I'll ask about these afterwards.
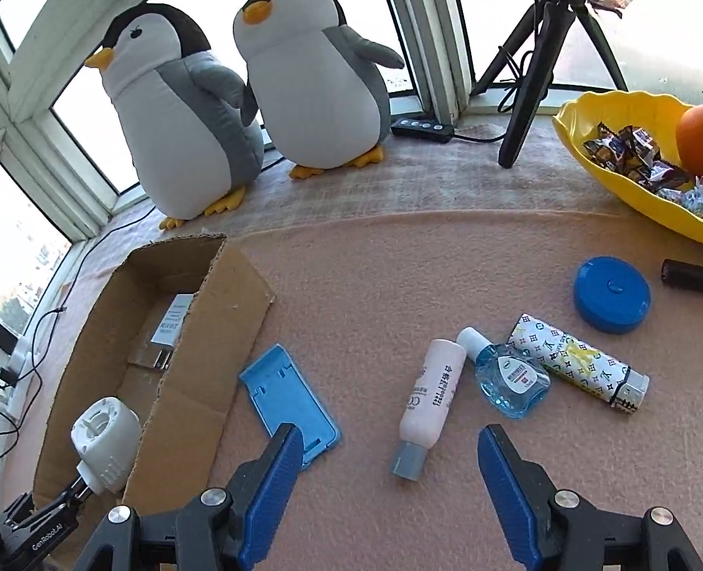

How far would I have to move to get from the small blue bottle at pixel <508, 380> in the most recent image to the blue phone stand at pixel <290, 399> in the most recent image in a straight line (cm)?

12.4 centimeters

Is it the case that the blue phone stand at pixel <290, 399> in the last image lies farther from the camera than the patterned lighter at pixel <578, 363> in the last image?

yes

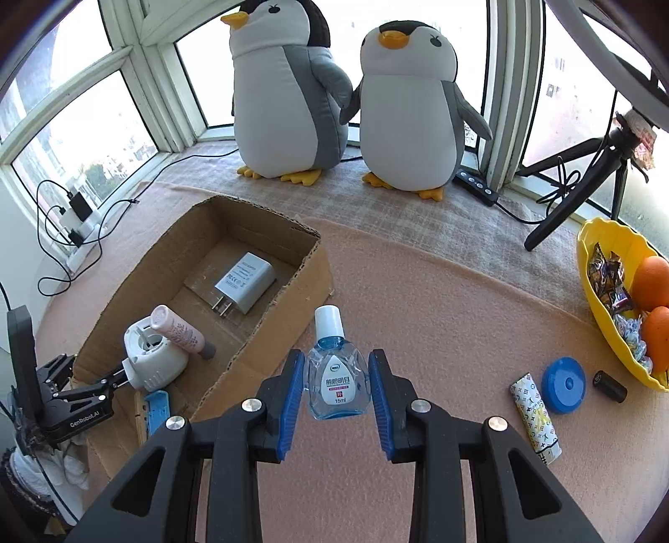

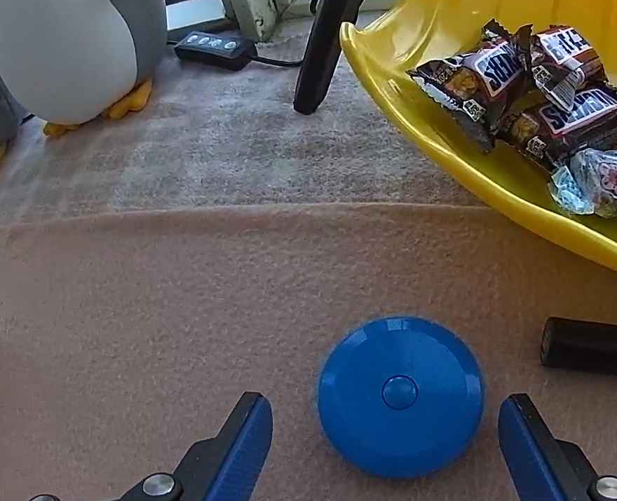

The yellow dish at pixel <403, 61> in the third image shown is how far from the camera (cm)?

15.6 centimeters

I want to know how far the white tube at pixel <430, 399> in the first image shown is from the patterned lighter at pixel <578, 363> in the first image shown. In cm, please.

7.9 centimeters

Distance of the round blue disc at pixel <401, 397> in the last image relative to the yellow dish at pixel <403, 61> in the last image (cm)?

12.4 centimeters

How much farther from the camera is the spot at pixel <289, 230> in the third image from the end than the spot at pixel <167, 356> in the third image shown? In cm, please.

14.5 centimeters

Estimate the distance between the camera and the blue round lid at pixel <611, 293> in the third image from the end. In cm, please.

15.4 centimeters

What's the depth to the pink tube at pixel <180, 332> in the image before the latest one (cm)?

16.4 centimeters

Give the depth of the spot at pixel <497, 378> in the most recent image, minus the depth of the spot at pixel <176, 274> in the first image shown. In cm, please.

-16.6 centimeters

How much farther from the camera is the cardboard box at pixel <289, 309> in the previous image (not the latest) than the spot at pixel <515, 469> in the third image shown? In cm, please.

8.4 centimeters

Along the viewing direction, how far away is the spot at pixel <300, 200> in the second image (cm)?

31.4 centimeters

